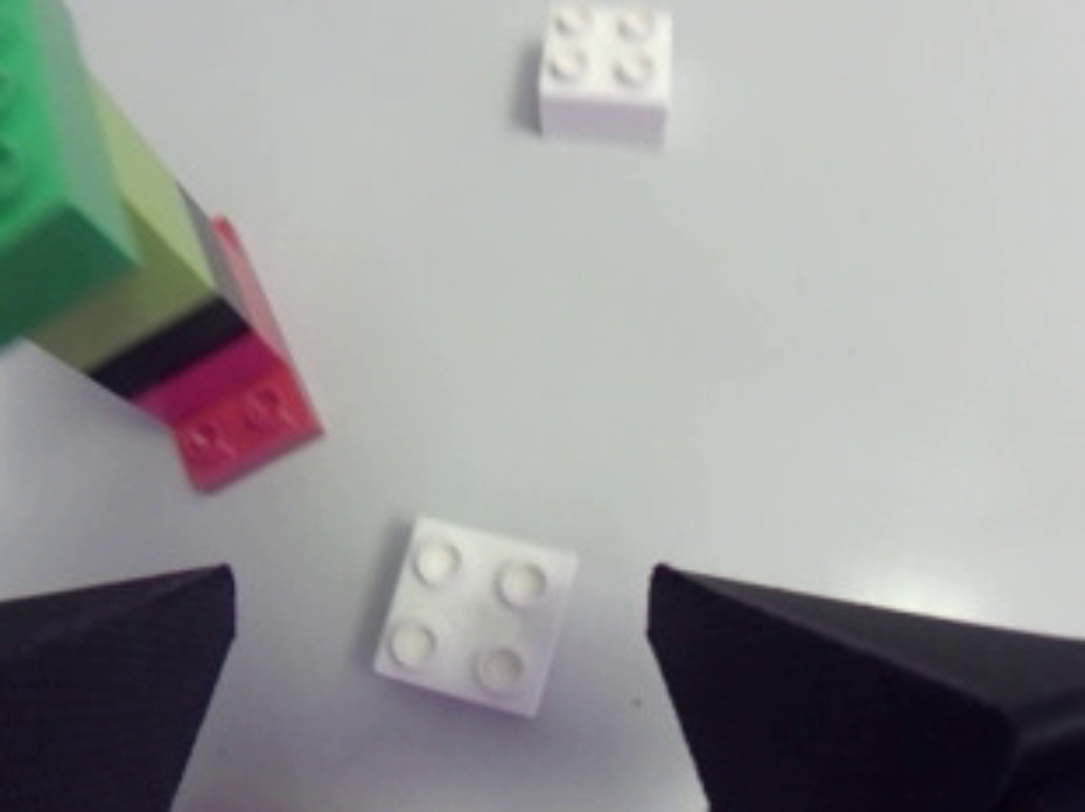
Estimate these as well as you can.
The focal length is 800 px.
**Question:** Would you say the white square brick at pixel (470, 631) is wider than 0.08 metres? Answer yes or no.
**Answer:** no

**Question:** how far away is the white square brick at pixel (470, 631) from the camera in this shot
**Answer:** 0.142 metres

